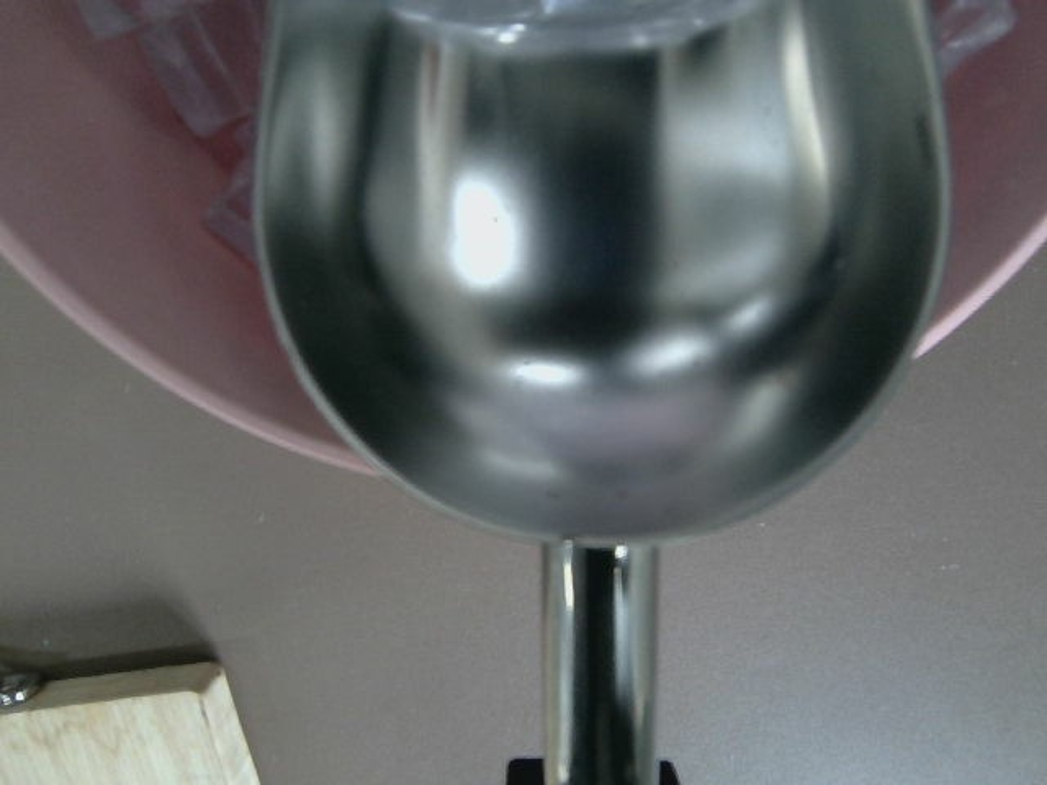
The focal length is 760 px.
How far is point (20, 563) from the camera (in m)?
0.240
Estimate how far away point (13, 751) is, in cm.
23.7
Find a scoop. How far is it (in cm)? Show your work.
Position in the image: (597, 290)
Edge pixels: (311, 392), (882, 392)
Size in pixels = 882 - 311 = 571 px
True size ≈ 9.0 cm
Depth = focal length · true size / size in pixels = 760 · 9.0 / 571 = 12.0 cm
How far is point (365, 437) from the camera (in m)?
0.117
